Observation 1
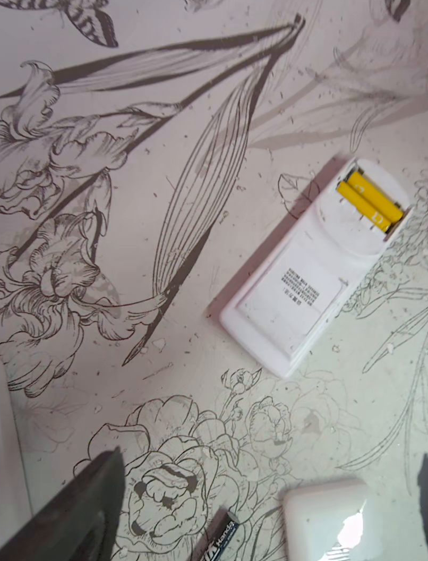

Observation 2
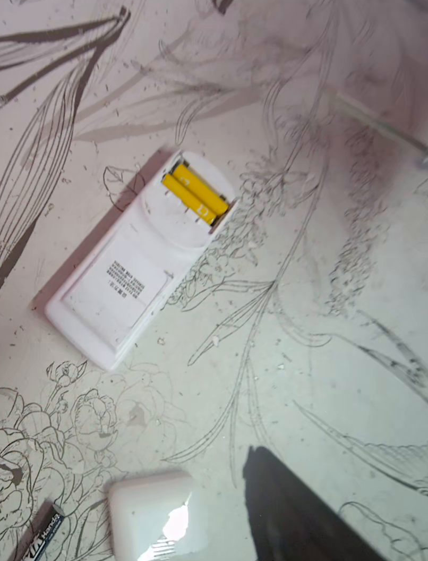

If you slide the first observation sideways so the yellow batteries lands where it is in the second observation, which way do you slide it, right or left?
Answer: left
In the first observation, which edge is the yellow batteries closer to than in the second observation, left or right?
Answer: right
